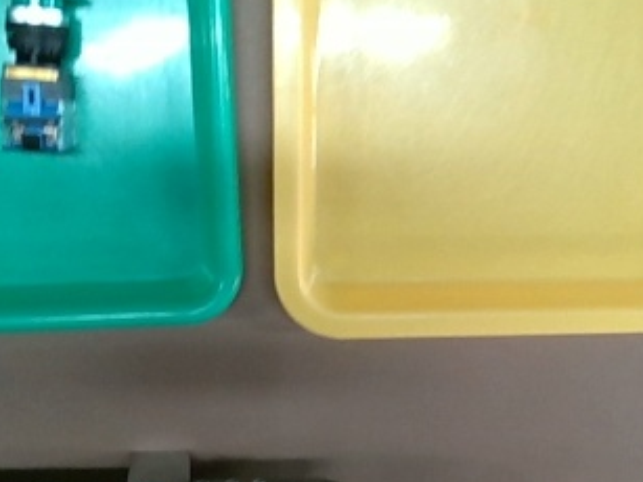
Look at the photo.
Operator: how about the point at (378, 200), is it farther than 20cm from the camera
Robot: yes
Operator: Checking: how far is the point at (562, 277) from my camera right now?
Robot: about 47.6cm
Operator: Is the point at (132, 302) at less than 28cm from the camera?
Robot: no
